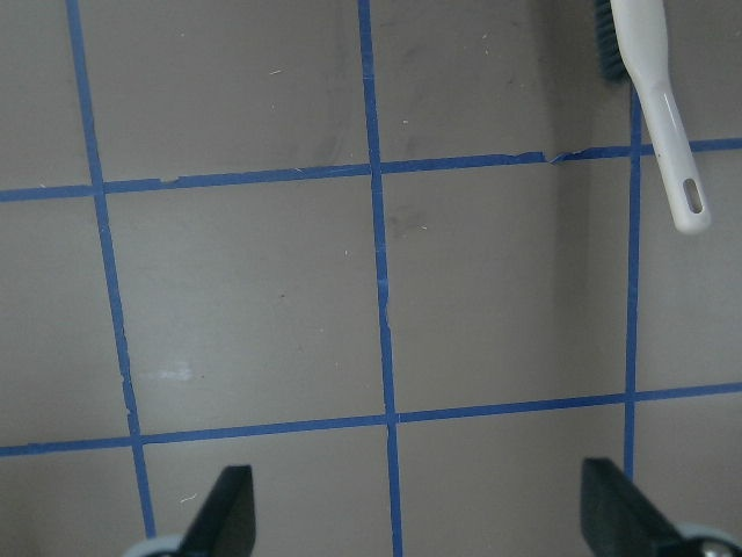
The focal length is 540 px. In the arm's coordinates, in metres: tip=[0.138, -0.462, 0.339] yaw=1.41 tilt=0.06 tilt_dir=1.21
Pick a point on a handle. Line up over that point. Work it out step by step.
Handle: pixel (684, 186)
Spot straight below the gripper: (369, 300)
Gap right in the picture ≈ 0.242 m
Gap up in the picture ≈ 0.095 m
Picture right, in the arm's axes = (cos(yaw), sin(yaw)) = (cos(1.41), sin(1.41)) = (0.160, 0.987)
Picture up, in the arm's axes = (-sin(yaw), cos(yaw)) = (-0.987, 0.160)
Move = gap right · picture right + gap up · picture up = 0.242 · (0.160, 0.987) + 0.095 · (-0.987, 0.160) = (-0.055, 0.254) m
Target = tip + move = (0.138, -0.462) + (-0.055, 0.254) = (0.083, -0.208) m
Distance to move = √((-0.055)² + 0.254²) = 0.260 m
Lined up before the move (within 0.02 m)? 0.260 ≥ 0.02, so no
